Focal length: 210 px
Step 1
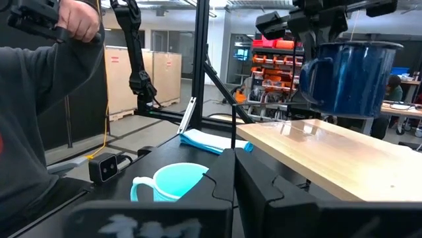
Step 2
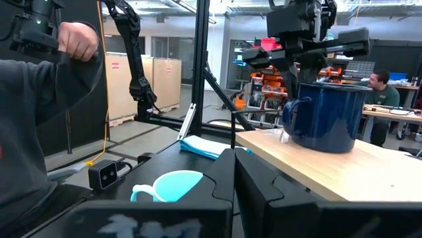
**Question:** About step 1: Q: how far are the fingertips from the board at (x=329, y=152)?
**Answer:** approximately 21.2 cm

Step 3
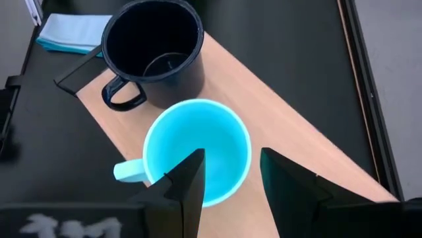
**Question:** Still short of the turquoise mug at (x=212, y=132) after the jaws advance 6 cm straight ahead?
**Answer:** yes

